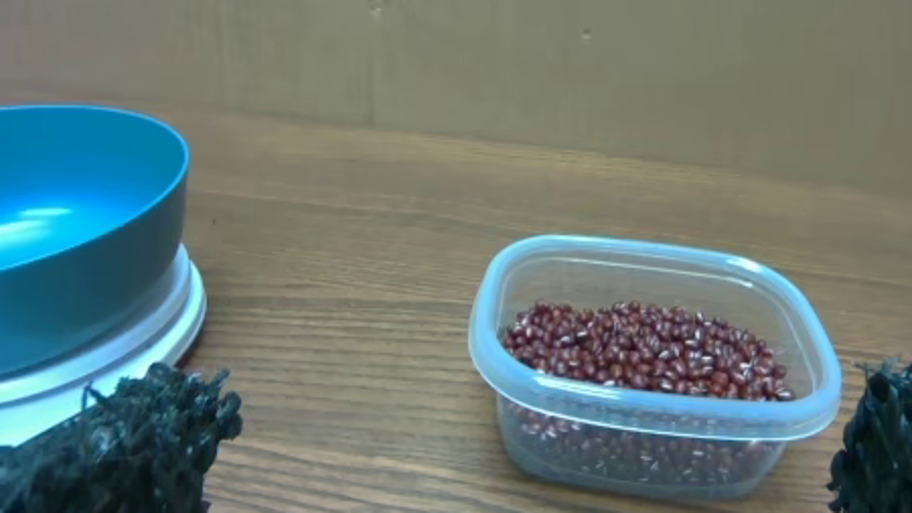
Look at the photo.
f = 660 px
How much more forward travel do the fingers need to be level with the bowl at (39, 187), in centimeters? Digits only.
24.7
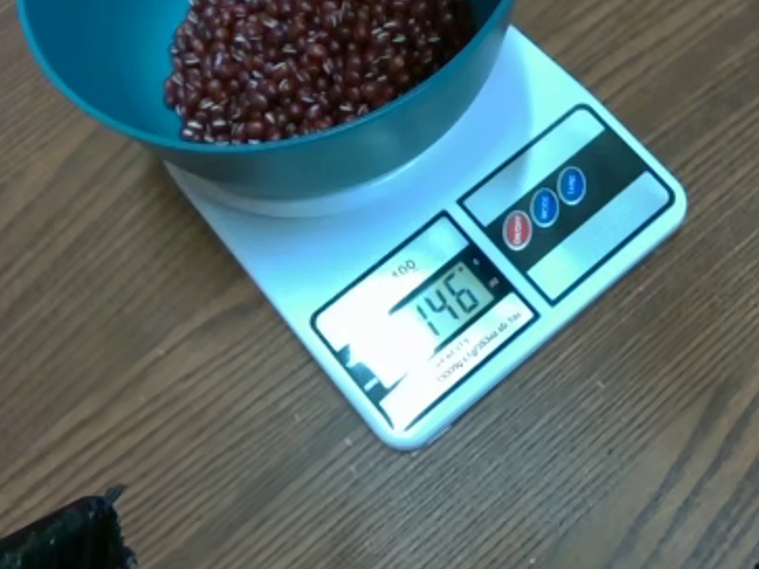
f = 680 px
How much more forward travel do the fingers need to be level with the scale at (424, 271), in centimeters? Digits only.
16.5
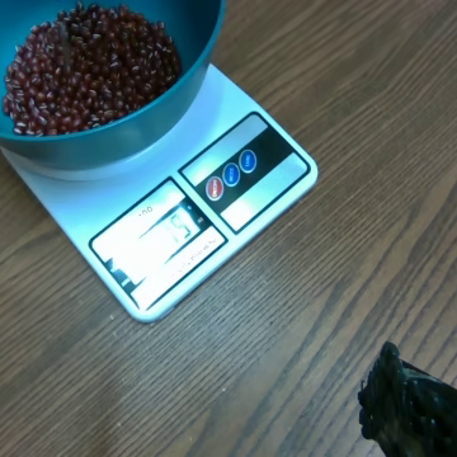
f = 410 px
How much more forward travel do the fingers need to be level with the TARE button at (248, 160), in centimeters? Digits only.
18.8
